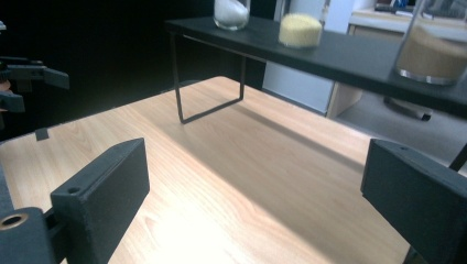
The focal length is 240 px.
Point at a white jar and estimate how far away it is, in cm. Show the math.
Location: (231, 12)
Endpoints: (214, 15), (249, 15)
Apparent span = 249 − 214 = 35 px
Physical span ≈ 6.1 cm
Distance from the camera = focal length × physical span / apparent span = 240 × 6.1 / 35 = 41.8 cm
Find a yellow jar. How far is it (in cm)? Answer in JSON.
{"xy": [300, 29], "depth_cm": 30.4}
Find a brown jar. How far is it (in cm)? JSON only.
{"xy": [435, 52], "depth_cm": 22.2}
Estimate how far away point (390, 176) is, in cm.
8.2
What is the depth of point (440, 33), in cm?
21.9
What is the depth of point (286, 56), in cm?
29.2
